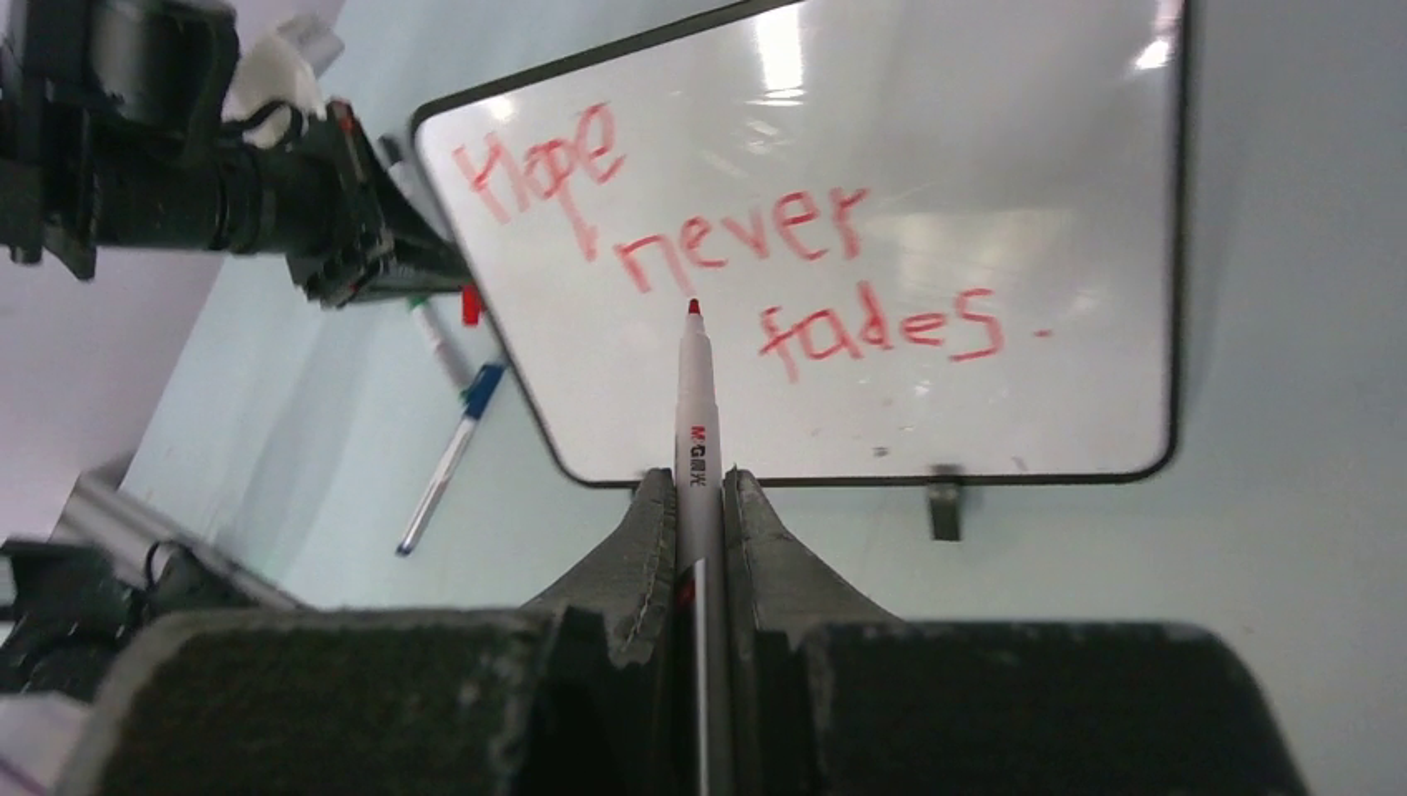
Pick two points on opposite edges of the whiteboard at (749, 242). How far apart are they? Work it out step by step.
Physical size ≈ 29.1 cm
Edges: (459, 245), (1174, 239)
Size in the image = √((1174 − 459)² + (245 − 239)²) = 715 px
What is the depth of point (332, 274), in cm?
40.0
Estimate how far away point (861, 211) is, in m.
0.265
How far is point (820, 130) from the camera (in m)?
0.255
